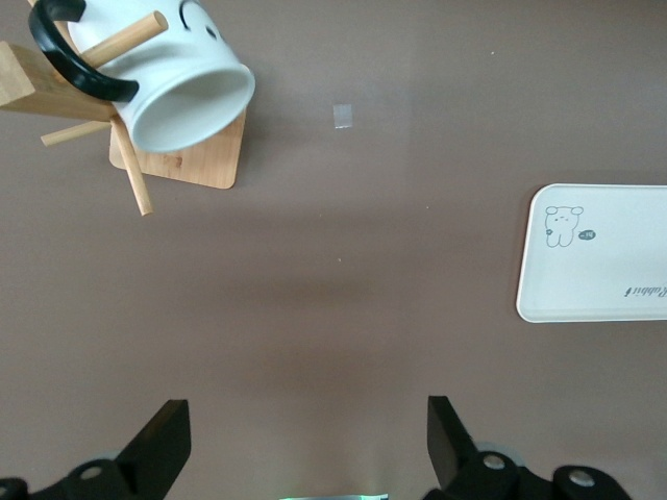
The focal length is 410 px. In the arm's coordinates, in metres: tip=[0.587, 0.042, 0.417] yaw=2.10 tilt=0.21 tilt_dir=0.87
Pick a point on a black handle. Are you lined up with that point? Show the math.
Black handle: at (105, 88)
Going straight down, the gripper lands at: (307, 215)
Offset right in the image ≈ -0.109 m
Offset up in the image ≈ 0.134 m
Image right, in the arm's axes = (cos(yaw), sin(yaw)) = (cos(2.10), sin(2.10)) = (-0.505, 0.863)
Image up, in the arm's axes = (-sin(yaw), cos(yaw)) = (-0.863, -0.505)
Move = offset right × image right + offset up × image up = -0.109 × (-0.505, 0.863) + 0.134 × (-0.863, -0.505) = (-0.061, -0.162) m
Goal = tip + move = (0.587, 0.042) + (-0.061, -0.162) = (0.526, -0.120) m
Length of the move = √((-0.061)² + (-0.162)²) = 0.173 m
Lined up (within 0.02 m)? 0.173 ≥ 0.02, so no
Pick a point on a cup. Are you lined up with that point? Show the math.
Cup: at (181, 78)
Going straight down, the gripper lands at: (307, 215)
Offset right in the image ≈ -0.070 m
Offset up in the image ≈ 0.140 m
Image right, in the arm's axes = (cos(yaw), sin(yaw)) = (cos(2.10), sin(2.10)) = (-0.505, 0.863)
Image up, in the arm's axes = (-sin(yaw), cos(yaw)) = (-0.863, -0.505)
Move = offset right × image right + offset up × image up = -0.070 × (-0.505, 0.863) + 0.140 × (-0.863, -0.505) = (-0.085, -0.131) m
Goal = tip + move = (0.587, 0.042) + (-0.085, -0.131) = (0.502, -0.089) m
Length of the move = √((-0.085)² + (-0.131)²) = 0.156 m
Lined up (within 0.02 m)? 0.156 ≥ 0.02, so no
